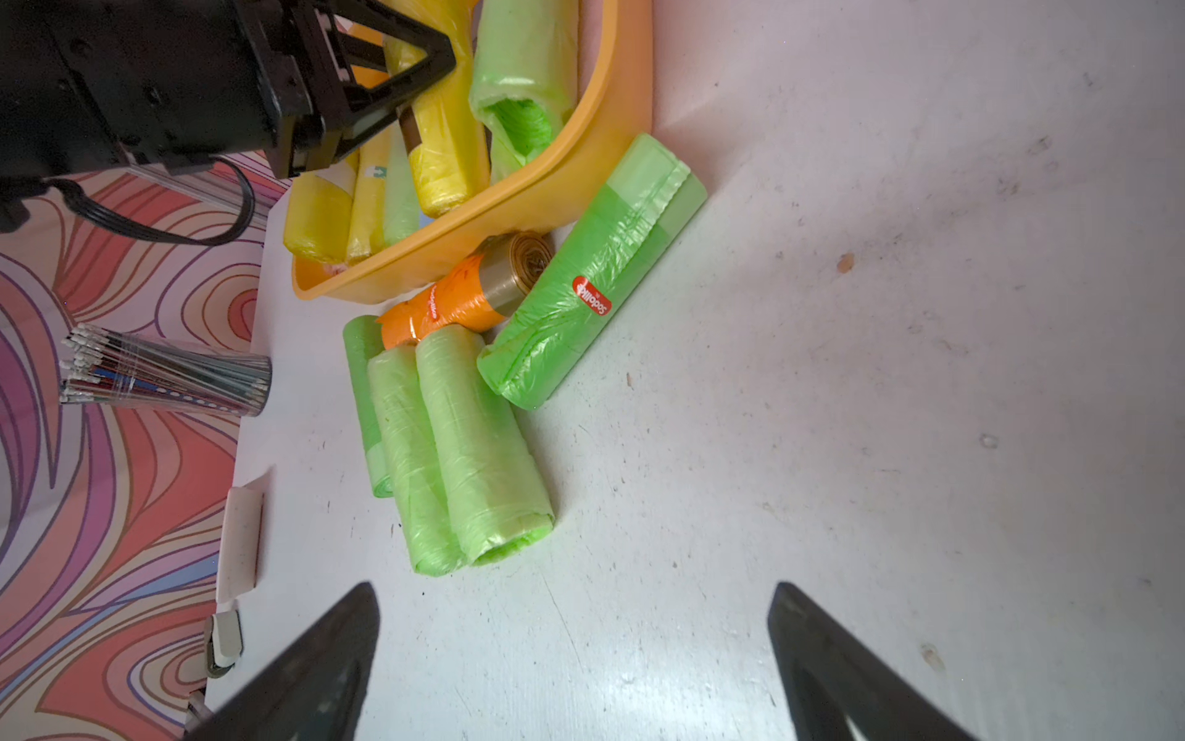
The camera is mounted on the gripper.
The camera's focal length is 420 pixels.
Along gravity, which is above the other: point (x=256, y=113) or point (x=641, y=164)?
point (x=256, y=113)
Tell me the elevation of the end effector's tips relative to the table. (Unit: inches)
approximately 4.7 in
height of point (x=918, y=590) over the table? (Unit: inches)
approximately 0.0 in
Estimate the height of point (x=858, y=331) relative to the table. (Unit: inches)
approximately 0.0 in
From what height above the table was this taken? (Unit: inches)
approximately 8.0 in
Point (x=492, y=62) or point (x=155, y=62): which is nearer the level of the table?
point (x=492, y=62)
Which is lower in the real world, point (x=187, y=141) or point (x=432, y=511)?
point (x=432, y=511)
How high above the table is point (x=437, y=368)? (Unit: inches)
approximately 1.8 in
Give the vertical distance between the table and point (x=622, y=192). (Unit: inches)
approximately 1.6 in
